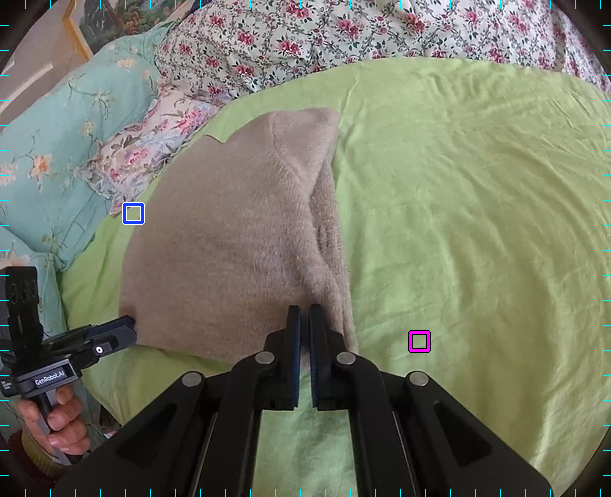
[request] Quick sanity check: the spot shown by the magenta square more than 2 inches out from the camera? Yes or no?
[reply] yes
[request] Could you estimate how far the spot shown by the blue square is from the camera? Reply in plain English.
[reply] That's 17.0 inches.
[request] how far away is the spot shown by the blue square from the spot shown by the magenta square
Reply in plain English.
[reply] About 22.5 inches, straight-line.
